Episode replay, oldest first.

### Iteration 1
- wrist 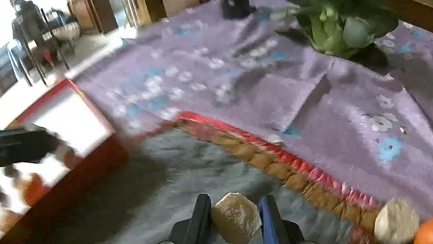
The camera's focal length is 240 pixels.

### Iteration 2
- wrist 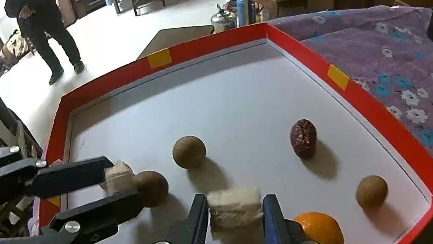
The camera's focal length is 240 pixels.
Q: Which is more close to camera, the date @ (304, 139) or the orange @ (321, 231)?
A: orange
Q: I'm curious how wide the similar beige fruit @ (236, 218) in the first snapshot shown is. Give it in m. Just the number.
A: 0.024
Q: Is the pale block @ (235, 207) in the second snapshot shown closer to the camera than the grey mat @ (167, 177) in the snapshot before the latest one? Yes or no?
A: Yes.
